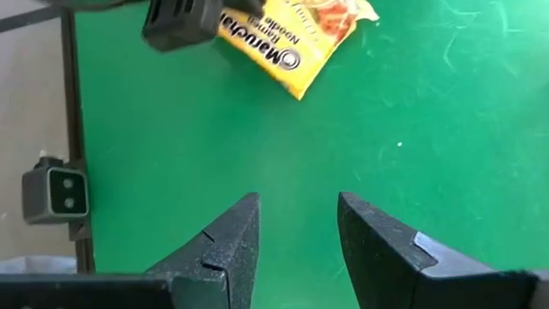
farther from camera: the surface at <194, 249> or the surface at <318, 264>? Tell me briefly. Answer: The more distant is the surface at <318, 264>.
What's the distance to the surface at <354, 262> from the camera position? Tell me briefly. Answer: Around 9.2 centimetres.
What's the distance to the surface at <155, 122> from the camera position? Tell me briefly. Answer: Roughly 32.3 centimetres.
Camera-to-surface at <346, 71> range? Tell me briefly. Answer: The surface at <346, 71> sits about 31.5 centimetres away.
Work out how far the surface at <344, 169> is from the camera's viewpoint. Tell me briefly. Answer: Roughly 29.4 centimetres.
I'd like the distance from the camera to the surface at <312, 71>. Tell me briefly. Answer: It's roughly 29.1 centimetres from the lens.
